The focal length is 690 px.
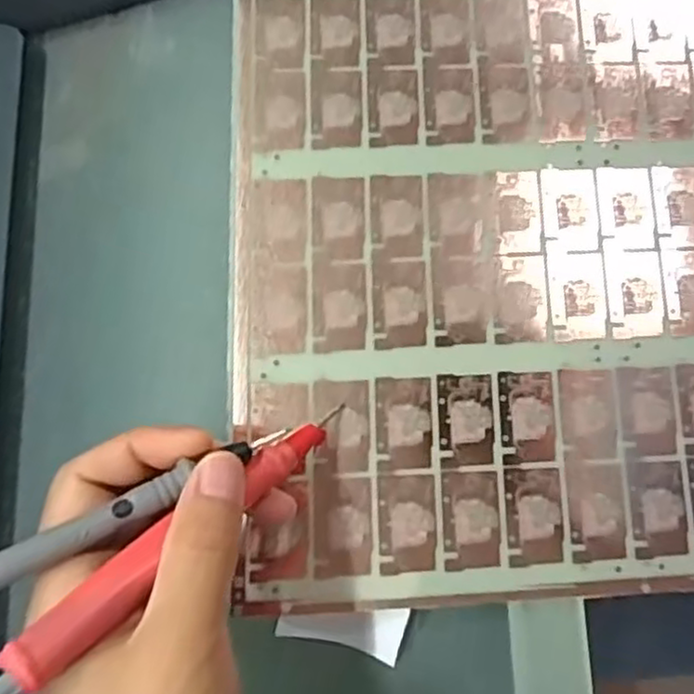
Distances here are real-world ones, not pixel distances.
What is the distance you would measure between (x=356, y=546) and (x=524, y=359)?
9.5 cm

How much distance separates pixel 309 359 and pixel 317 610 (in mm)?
93

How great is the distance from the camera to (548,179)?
0.902ft

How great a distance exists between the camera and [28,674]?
203mm

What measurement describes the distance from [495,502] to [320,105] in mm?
177

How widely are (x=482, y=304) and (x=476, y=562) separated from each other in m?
0.10

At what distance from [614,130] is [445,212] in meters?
0.08

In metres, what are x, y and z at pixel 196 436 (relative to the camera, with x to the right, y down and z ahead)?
(-0.047, 0.028, 0.243)

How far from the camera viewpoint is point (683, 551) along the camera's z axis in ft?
0.82

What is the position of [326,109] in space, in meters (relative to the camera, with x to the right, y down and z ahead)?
(-0.007, -0.102, 0.289)

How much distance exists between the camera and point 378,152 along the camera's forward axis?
0.28 metres

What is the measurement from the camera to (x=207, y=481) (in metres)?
0.23

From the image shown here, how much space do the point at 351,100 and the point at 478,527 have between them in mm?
181

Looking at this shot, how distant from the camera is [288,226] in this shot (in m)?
0.29

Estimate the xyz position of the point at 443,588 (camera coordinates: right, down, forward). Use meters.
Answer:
(0.038, 0.088, 0.259)

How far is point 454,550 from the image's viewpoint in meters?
0.26

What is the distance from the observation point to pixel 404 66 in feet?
0.94

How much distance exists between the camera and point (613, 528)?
0.835 ft

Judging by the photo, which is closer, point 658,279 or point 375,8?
point 658,279
